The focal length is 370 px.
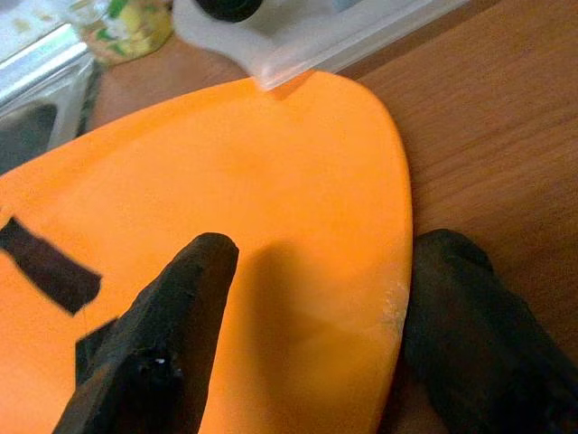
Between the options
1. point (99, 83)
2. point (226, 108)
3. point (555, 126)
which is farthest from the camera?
point (99, 83)

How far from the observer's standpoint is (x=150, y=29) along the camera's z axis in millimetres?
316

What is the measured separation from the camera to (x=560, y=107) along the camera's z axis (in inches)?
4.48

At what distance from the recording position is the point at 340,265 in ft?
0.341

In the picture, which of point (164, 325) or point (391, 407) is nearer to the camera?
point (164, 325)

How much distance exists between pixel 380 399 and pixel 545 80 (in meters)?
0.116

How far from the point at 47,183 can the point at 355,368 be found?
0.203m

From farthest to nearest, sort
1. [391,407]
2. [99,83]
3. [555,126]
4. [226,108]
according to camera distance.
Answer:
1. [99,83]
2. [226,108]
3. [555,126]
4. [391,407]

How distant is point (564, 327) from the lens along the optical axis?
3.19 inches

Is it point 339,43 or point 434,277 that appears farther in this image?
point 339,43

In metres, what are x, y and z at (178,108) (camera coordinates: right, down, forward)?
(-0.062, -0.059, 0.201)

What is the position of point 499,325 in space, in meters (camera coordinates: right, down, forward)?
(0.036, 0.019, 0.063)

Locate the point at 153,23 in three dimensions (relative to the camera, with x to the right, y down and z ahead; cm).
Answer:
(-12.1, -16.9, 31.7)

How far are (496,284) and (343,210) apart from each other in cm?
5.2

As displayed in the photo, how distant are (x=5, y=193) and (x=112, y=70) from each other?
17.9 cm

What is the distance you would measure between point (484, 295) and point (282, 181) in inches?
3.26

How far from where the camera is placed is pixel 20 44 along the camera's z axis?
1.375 ft

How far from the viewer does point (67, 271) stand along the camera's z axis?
6.45 inches

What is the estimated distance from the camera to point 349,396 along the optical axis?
8.3 centimetres

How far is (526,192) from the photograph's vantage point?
0.102 metres

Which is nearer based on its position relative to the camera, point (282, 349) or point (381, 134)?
point (282, 349)

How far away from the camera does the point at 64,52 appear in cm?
39.8

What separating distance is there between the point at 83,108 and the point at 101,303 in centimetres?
22.1
